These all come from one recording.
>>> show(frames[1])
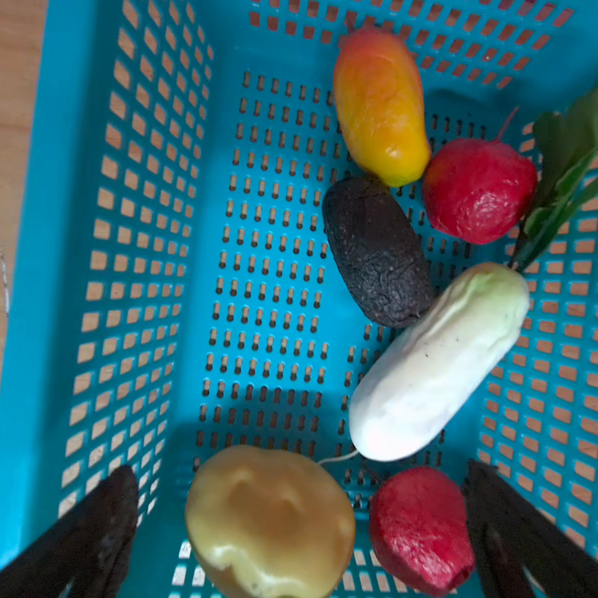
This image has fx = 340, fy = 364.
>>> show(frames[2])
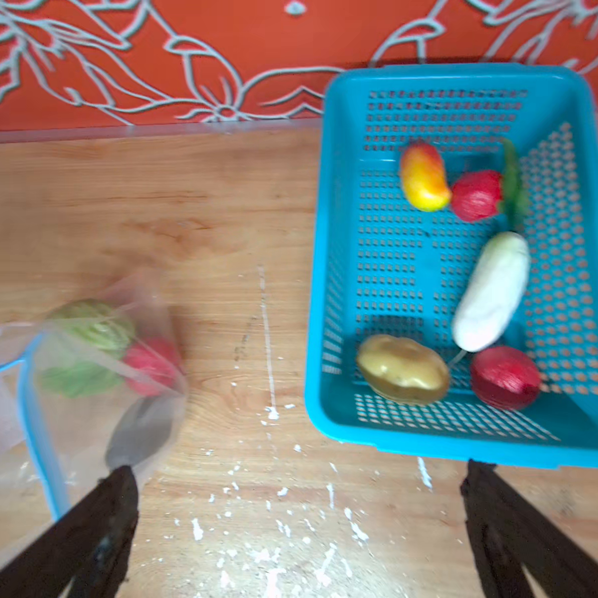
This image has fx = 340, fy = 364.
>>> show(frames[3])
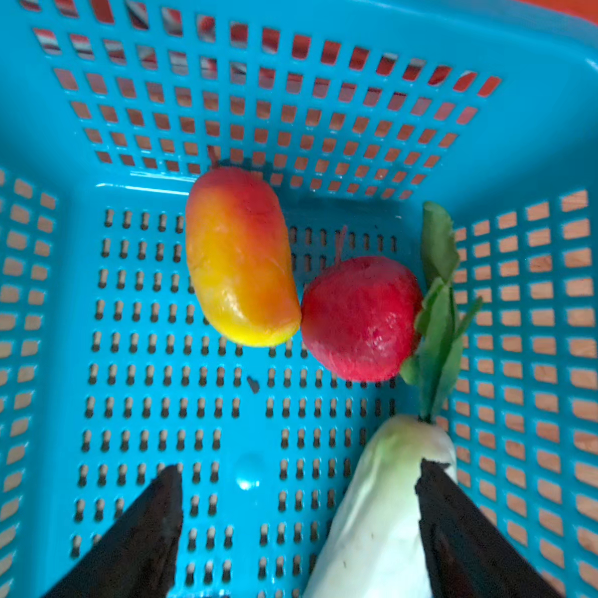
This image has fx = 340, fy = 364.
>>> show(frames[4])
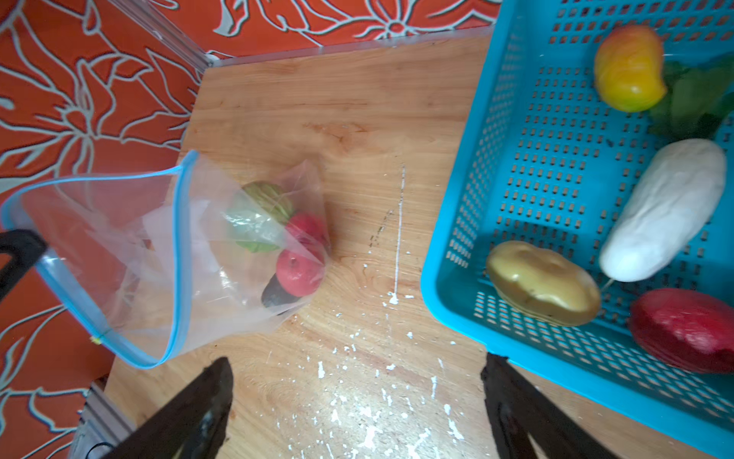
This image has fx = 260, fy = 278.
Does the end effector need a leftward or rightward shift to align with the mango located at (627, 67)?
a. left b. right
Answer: b
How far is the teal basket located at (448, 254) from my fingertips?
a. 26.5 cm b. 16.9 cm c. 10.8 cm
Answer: b
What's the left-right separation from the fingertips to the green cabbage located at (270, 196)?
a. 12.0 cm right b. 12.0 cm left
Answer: b
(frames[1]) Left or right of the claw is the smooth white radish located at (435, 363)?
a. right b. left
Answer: a
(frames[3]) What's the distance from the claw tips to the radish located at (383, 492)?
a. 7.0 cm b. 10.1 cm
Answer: a
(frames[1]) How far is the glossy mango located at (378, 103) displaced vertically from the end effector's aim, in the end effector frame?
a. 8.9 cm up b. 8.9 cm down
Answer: a
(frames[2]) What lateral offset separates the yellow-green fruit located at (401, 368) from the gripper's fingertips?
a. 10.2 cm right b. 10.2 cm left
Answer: a
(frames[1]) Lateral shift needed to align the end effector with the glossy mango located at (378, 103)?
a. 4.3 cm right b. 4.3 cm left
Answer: a
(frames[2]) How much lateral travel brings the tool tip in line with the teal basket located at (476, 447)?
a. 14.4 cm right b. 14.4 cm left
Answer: a
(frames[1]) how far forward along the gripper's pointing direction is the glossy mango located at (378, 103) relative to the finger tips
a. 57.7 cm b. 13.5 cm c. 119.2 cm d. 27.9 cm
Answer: b
